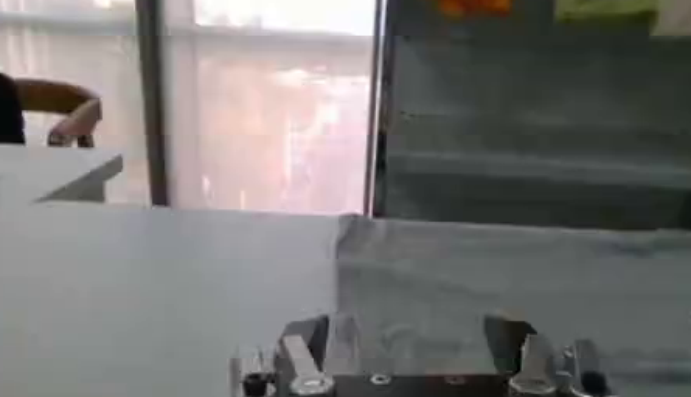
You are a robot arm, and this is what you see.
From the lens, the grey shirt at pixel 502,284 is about 0.39 meters away.
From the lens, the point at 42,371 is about 0.28 meters away.
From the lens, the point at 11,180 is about 0.57 meters away.
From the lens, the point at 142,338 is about 0.31 meters away.
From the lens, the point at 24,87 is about 1.53 meters away.
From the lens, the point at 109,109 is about 1.70 meters away.
